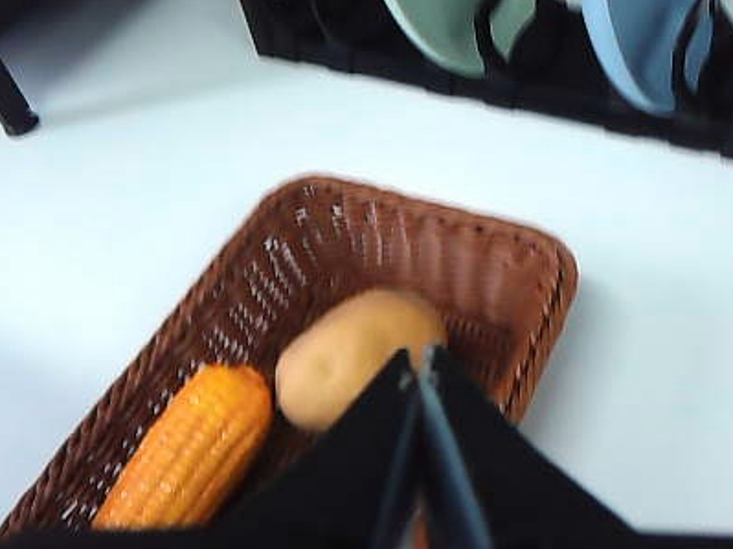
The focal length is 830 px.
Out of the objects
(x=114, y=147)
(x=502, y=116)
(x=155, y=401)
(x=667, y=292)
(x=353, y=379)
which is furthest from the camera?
(x=114, y=147)

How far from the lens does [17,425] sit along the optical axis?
0.513 metres

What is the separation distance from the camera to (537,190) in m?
0.563

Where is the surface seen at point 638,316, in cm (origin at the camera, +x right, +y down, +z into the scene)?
(16.0, 2.5, 48.3)

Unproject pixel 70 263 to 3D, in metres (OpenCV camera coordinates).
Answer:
(-0.207, -0.009, 0.599)

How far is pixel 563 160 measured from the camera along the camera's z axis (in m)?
0.578

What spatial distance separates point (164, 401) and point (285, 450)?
0.068 m

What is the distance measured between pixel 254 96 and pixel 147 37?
16.0 cm

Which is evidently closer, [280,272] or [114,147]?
[280,272]

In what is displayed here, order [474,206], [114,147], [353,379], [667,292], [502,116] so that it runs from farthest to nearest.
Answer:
[114,147] → [502,116] → [474,206] → [667,292] → [353,379]

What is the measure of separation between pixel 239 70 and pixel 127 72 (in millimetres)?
107

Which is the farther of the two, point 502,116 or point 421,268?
point 502,116

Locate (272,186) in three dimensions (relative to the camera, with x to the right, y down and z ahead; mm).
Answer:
(-69, -66, 615)

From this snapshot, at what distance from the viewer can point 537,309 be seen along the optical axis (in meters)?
0.427

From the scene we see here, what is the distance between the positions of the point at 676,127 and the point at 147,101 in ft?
1.422

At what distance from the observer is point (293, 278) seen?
20.27 inches

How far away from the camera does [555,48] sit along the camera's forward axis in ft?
2.058

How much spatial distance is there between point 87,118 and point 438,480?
67.4cm

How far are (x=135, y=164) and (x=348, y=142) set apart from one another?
17.0cm

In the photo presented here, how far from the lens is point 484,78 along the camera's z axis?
0.615m

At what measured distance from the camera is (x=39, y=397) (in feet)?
1.720

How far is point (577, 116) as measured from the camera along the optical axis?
1.947ft

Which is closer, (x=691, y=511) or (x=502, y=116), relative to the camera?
(x=691, y=511)
